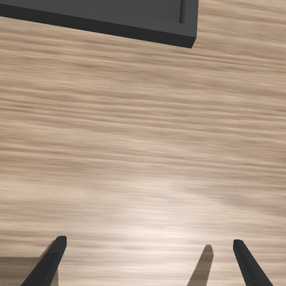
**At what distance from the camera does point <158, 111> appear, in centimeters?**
Roughly 19 centimeters.

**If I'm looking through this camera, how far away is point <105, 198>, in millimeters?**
Roughly 176 millimeters.

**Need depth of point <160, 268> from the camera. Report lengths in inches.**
Roughly 7 inches.

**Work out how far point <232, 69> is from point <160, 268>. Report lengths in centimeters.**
Roughly 12 centimeters.

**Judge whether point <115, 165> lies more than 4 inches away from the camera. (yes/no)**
Yes.

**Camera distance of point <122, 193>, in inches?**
Roughly 7 inches.

